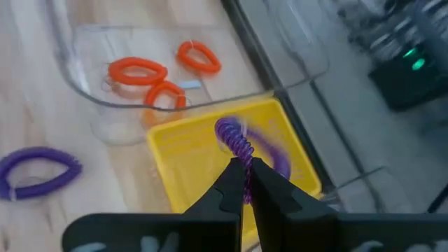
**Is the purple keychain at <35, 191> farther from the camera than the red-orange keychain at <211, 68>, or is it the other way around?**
The red-orange keychain

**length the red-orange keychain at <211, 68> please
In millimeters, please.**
58 millimetres

